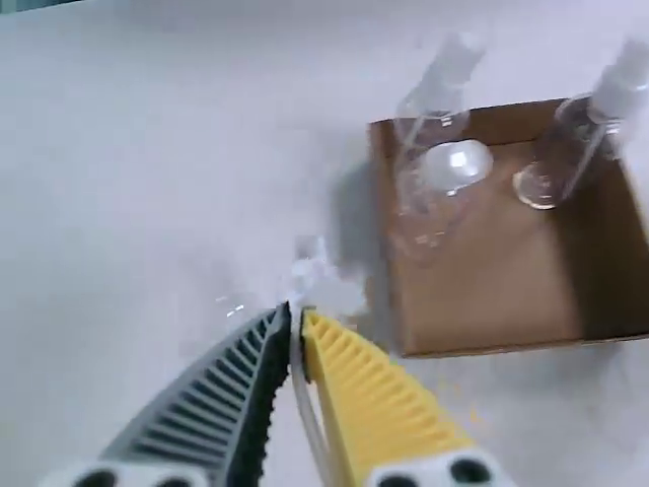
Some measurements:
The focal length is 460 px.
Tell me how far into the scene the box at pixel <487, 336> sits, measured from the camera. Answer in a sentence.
The distance from the camera to the box at pixel <487, 336> comes out to 30.0cm.

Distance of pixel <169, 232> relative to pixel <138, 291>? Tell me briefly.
A string stretched from pixel <138, 291> to pixel <169, 232> would measure 4.6cm.

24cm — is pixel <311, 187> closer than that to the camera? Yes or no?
no

